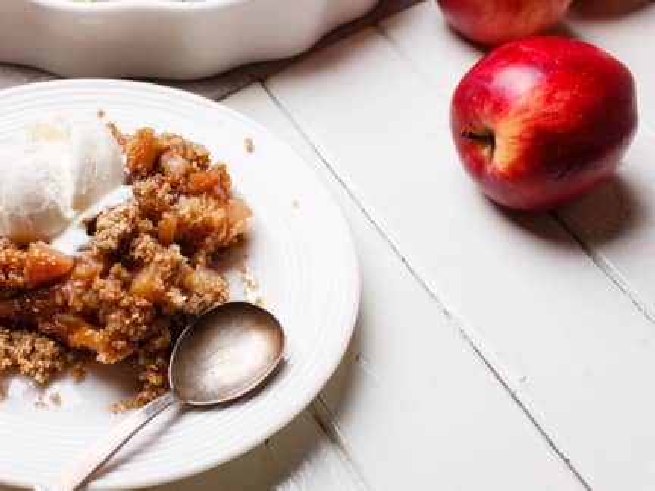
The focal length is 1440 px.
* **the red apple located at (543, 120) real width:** 71 mm
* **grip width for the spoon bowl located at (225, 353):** 34 mm
